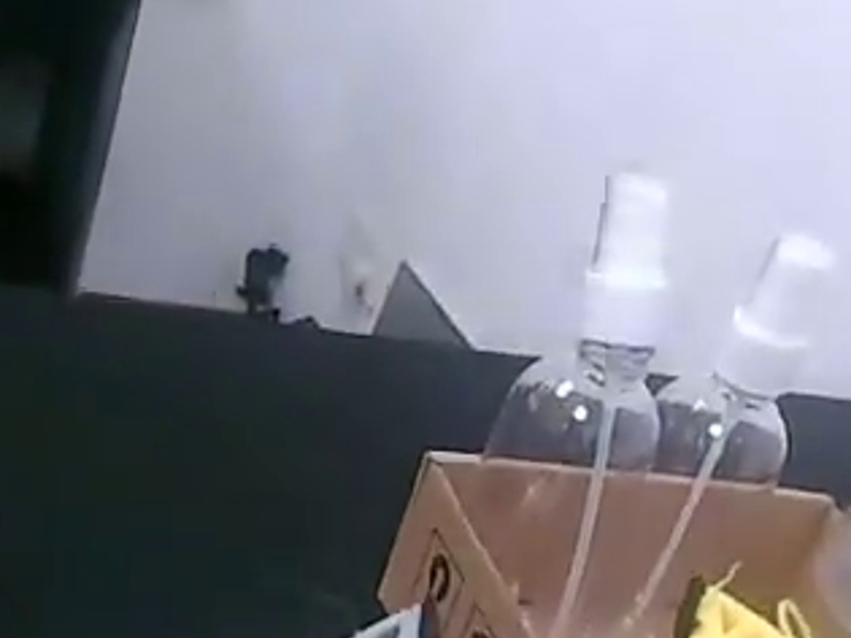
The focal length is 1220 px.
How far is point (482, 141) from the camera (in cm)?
124.9
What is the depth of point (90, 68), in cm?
142.0
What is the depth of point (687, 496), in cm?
34.8
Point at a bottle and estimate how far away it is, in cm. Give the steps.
Location: (579, 409)
Edges: (519, 375), (659, 441)
Apparent size = sqrt((659 - 519)**2 + (441 - 375)**2) = 155 px
Real size ~ 4.1 cm
Depth = focal length * real size / apparent size = 1220 * 4.1 / 155 = 32.3 cm
